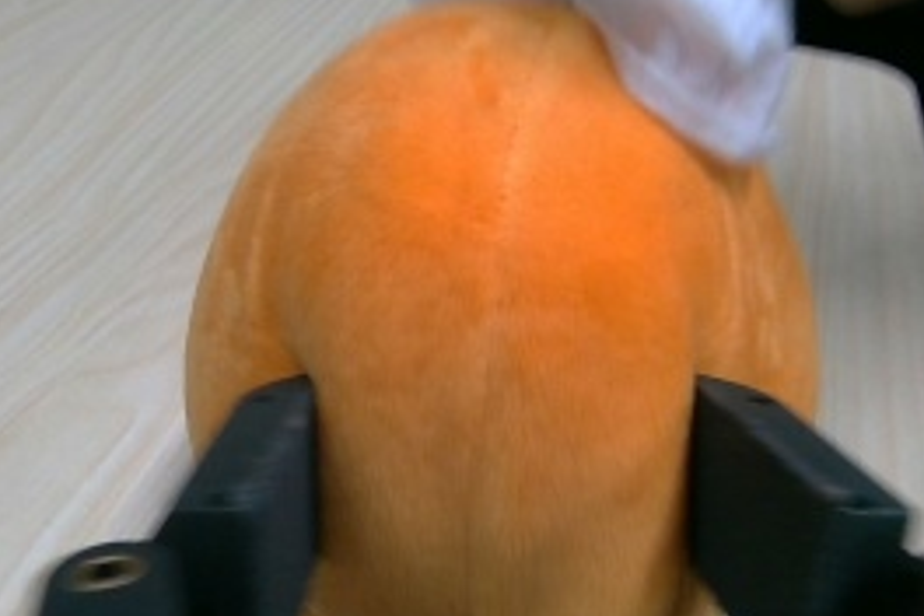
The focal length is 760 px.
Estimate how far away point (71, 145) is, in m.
0.290
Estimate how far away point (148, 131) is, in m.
0.300
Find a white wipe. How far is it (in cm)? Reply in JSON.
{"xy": [694, 22], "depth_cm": 10.2}
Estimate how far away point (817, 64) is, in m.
0.389
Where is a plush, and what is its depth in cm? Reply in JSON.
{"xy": [491, 257], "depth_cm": 8.6}
